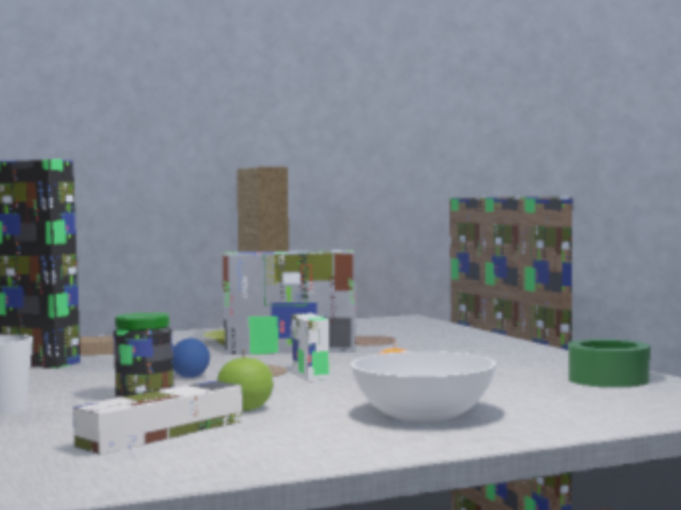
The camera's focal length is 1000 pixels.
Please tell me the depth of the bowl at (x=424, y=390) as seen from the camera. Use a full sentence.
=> The photo places the bowl at (x=424, y=390) at a depth of 105.2 cm.
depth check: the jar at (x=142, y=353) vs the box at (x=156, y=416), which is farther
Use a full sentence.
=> Between the jar at (x=142, y=353) and the box at (x=156, y=416), the greater distance from the camera belongs to the jar.
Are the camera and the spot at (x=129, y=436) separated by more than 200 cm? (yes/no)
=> No
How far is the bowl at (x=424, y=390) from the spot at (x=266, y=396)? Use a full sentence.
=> The bowl at (x=424, y=390) and the spot at (x=266, y=396) sit about 20.4 cm from each other.
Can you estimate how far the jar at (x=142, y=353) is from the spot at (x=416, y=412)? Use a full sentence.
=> The actual distance between the spot at (x=416, y=412) and the jar at (x=142, y=353) is close to 35.4 cm.
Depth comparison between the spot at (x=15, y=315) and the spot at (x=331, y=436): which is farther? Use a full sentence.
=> Of the two, the spot at (x=15, y=315) and the spot at (x=331, y=436), the farther is the spot at (x=15, y=315).
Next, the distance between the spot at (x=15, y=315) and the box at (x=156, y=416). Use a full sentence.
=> Going straight from the spot at (x=15, y=315) to the box at (x=156, y=416) covers 56.7 cm.
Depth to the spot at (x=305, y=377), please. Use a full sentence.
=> The spot at (x=305, y=377) sits 135.7 cm from the camera.
